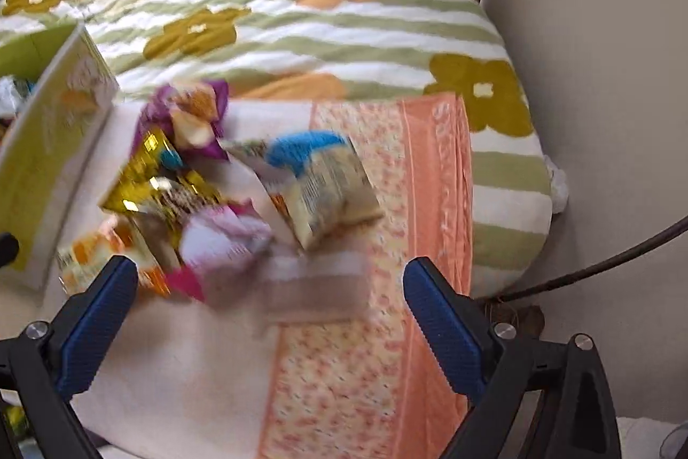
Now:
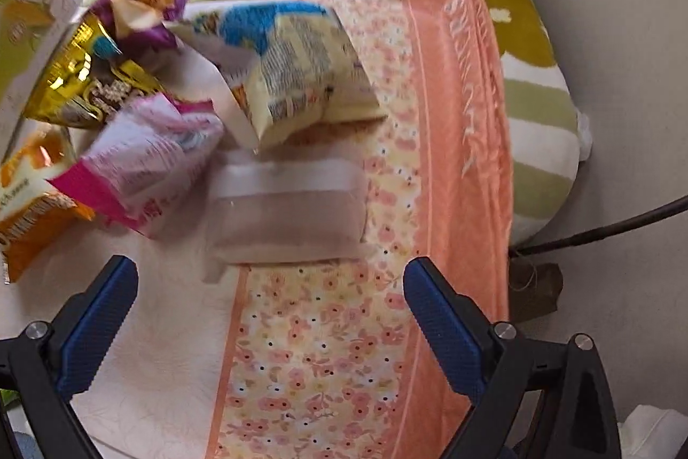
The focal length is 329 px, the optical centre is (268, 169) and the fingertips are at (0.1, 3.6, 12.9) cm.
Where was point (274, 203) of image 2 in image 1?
[307, 283]
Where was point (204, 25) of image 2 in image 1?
[254, 150]
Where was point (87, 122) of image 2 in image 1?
[161, 219]
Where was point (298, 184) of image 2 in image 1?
[324, 270]
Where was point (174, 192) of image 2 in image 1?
[231, 275]
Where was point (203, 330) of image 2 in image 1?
[252, 371]
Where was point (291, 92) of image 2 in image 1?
[322, 210]
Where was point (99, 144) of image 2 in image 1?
[185, 246]
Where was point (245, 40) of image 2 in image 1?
[285, 164]
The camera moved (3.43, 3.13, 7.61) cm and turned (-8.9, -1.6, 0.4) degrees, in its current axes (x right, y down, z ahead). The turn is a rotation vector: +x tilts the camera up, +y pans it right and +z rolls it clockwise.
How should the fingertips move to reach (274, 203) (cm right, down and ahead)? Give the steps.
In image 1: (307, 283)
Lens distortion: too large to triangulate
Estimated depth ≈ 18.0 cm
Right of the camera = (x - centre x) · depth / focal length = (274 - 268) · 18.0 / 329 = 0.3 cm
Down from the camera = (y - centre y) · depth / focal length = (203 - 169) · 18.0 / 329 = 1.9 cm
Offset = (right, down, depth) - fingertips = (0.3, 1.9, 18.0) - (0.1, 3.6, 12.9) = (0.2, -1.7, 5.1) cm
Between the fingers? no
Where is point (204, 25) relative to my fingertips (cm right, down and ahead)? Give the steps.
In image 1: (254, 150)
Lens distortion: too large to triangulate
Estimated depth ≈ 18.5 cm
Right of the camera ≈ -3.9 cm
Down from the camera ≈ -8.8 cm
Offset = (right, down, depth) - fingertips = (-3.9, -8.8, 18.5) - (0.1, 3.6, 12.9) = (-4.0, -12.4, 5.6) cm
Between the fingers? no
